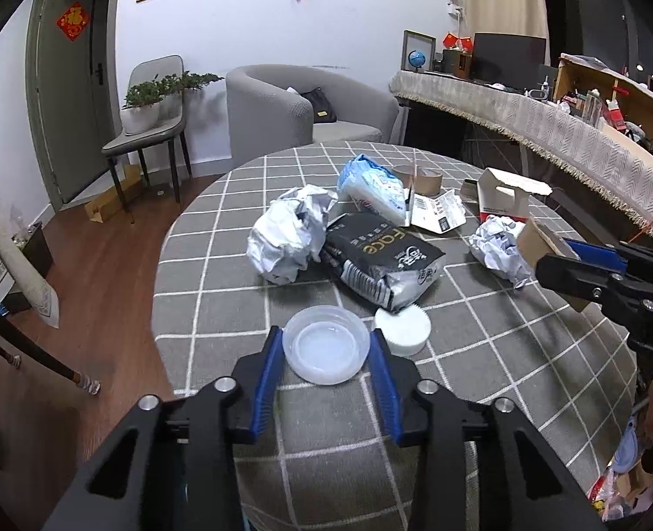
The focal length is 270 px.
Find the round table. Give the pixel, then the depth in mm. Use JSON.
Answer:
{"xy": [479, 352], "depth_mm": 128}

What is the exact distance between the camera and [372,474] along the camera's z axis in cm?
8.2

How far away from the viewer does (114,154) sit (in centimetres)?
87.0

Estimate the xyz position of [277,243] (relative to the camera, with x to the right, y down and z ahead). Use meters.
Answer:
(-0.023, -0.010, 0.122)

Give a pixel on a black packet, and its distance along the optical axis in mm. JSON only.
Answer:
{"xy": [381, 256], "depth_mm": 147}

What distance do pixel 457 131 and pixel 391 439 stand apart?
183.3cm

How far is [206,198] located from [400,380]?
0.235 metres

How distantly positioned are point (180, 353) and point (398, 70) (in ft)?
6.149

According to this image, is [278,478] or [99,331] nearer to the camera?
[278,478]

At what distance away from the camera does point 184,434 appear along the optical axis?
0.193 feet

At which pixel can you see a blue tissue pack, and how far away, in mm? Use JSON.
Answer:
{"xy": [371, 187], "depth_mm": 198}

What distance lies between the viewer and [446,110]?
1.048 m

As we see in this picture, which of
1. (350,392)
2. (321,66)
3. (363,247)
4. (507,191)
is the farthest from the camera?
(321,66)

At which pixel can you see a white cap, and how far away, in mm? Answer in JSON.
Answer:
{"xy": [403, 329], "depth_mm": 128}

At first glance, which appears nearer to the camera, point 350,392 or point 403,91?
point 350,392

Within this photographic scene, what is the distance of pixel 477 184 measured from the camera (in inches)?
8.91

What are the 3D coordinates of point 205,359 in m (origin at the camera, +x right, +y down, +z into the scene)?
(-0.060, 0.047, 0.117)

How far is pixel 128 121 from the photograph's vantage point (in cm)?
88.3

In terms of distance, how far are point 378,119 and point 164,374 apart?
4.449ft

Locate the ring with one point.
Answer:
[428, 182]

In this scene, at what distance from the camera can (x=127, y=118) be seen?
34.16 inches

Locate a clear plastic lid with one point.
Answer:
(326, 350)

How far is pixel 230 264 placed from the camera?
0.170 m
